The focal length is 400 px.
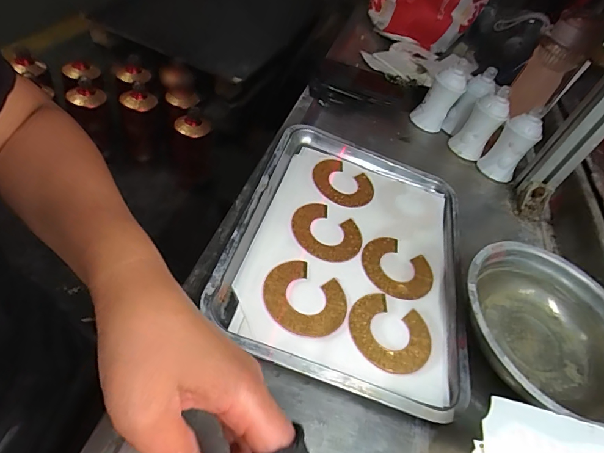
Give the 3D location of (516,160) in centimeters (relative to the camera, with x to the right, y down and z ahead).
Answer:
(34.6, -10.7, 64.8)

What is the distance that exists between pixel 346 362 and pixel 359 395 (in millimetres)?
31

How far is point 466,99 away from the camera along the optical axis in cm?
67.8

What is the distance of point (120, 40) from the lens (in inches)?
62.22

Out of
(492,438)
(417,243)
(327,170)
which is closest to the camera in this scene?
(492,438)

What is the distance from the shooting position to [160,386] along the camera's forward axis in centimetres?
18.1

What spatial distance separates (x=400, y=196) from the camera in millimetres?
556

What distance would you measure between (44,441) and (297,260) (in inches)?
10.82

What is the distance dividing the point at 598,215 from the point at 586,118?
162 mm

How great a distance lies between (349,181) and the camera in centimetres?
54.0

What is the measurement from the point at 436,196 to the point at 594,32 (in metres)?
0.34

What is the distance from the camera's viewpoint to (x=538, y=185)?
62.1 centimetres

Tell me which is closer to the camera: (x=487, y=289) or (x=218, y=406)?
(x=218, y=406)

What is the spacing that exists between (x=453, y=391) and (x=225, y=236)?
0.870ft

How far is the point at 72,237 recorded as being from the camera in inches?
9.35

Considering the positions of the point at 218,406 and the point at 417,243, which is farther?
the point at 417,243

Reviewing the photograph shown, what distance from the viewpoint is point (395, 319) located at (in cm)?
41.2

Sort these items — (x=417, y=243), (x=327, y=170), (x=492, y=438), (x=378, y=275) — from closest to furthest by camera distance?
(x=492, y=438) < (x=378, y=275) < (x=417, y=243) < (x=327, y=170)

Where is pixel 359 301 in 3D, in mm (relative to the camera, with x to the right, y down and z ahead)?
(59, 77, 415)

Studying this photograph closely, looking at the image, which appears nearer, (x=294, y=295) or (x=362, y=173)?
(x=294, y=295)

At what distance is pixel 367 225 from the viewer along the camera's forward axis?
491 millimetres

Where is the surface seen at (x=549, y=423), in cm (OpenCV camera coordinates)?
(19.6, 15.6, 31.8)

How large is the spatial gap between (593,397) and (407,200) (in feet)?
0.96
